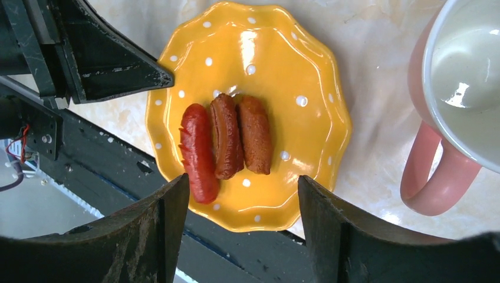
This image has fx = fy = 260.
Operator: After a left-right flip of the image, is the mug to the left or right of the curved sausage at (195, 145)?
Robot: left
Operator: Nudge the mug a little leftward in the picture: are the curved sausage and the mug then further apart or closer together?
Robot: closer together
Operator: If y grows downward from the top of the photo, does the curved sausage have a bigger y than the mug?
Robot: yes
Operator: With scissors working down from the picture's top, which of the mug or the curved sausage do they reach first?
Robot: the mug
